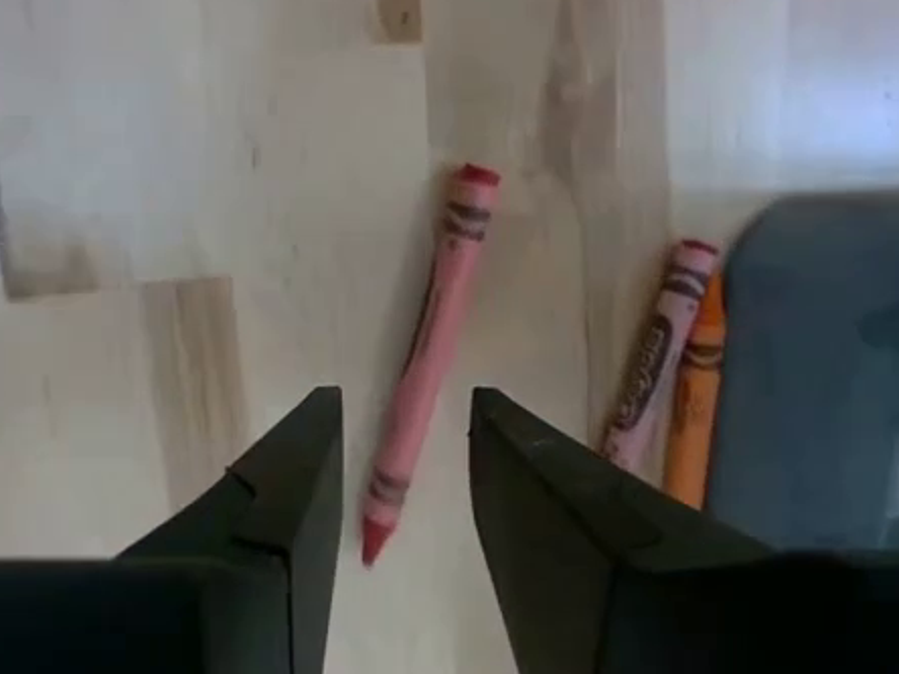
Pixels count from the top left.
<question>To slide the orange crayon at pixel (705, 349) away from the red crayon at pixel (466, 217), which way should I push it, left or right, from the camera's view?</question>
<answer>Right.</answer>
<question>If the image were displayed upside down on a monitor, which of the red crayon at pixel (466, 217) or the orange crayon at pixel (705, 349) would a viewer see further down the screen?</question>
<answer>The red crayon.</answer>
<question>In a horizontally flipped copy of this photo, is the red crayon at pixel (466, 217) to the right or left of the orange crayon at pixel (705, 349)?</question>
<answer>Right.</answer>
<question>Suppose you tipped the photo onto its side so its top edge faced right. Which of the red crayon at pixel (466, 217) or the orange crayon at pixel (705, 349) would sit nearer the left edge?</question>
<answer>The orange crayon.</answer>
